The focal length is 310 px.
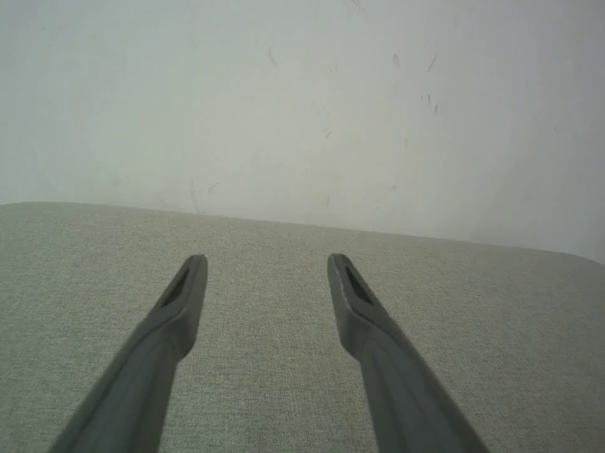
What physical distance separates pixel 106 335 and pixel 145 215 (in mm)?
228

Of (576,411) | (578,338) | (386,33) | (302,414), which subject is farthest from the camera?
(386,33)

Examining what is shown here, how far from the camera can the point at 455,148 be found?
595 mm

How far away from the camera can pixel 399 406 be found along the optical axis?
0.061m

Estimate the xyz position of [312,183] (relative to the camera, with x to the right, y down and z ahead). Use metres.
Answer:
(0.019, -0.083, 0.599)

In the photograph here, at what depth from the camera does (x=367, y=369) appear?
0.074 m

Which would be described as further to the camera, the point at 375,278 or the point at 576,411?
the point at 375,278

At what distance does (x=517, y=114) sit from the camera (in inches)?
22.52

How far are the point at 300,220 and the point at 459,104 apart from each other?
354 millimetres

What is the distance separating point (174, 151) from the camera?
1.762 feet

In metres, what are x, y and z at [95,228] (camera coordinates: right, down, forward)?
(-0.257, 0.003, 0.366)

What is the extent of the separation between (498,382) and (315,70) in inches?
18.32

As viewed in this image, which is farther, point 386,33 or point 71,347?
point 386,33

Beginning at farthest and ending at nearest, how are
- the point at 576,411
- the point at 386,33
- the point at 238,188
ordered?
the point at 238,188
the point at 386,33
the point at 576,411

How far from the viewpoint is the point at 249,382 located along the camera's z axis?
8.51 inches

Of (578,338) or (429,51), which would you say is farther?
(429,51)

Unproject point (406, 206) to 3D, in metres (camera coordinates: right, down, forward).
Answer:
(0.209, -0.042, 0.648)

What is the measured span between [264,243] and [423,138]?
375 millimetres

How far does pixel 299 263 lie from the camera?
0.352 meters

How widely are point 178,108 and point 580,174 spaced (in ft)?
2.610

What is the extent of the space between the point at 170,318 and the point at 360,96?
52.8 cm

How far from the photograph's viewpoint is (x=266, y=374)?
0.224m

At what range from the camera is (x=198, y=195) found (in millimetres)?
586
